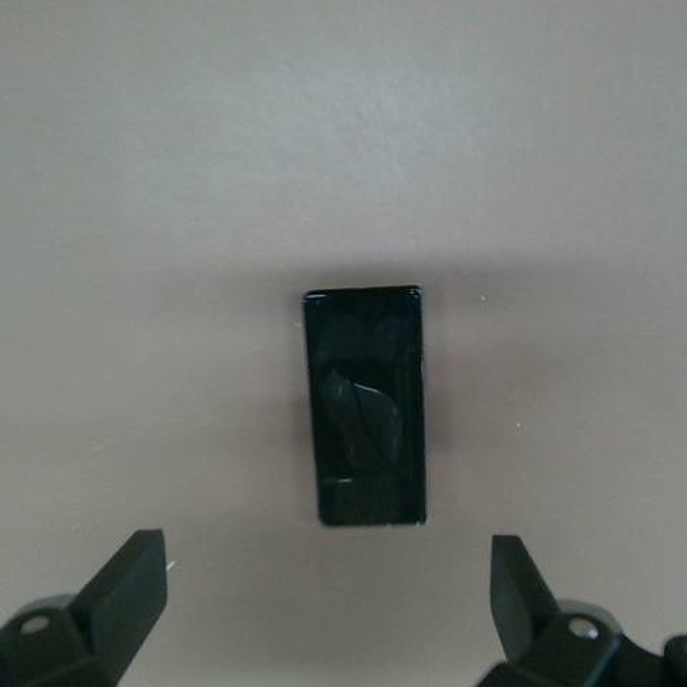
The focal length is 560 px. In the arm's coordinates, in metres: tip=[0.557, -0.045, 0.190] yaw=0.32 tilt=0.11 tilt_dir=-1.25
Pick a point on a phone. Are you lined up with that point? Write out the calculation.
Phone: at (364, 337)
Going straight down, the gripper lands at: (349, 374)
Gap right in the image ~ 0.010 m
Gap up in the image ~ 0.024 m
Image right, in the arm's axes = (cos(yaw), sin(yaw)) = (cos(0.32), sin(0.32)) = (0.949, 0.315)
Image up, in the arm's axes = (-sin(yaw), cos(yaw)) = (-0.315, 0.949)
Move = gap right * image right + gap up * image up = 0.010 * (0.949, 0.315) + 0.024 * (-0.315, 0.949) = (0.002, 0.026) m
Goal = tip + move = (0.557, -0.045) + (0.002, 0.026) = (0.559, -0.019) m
Distance to move = sqrt(0.002**2 + 0.026**2) = 0.026 m
Lined up (within 0.02 m)? 0.026 >= 0.02, so no
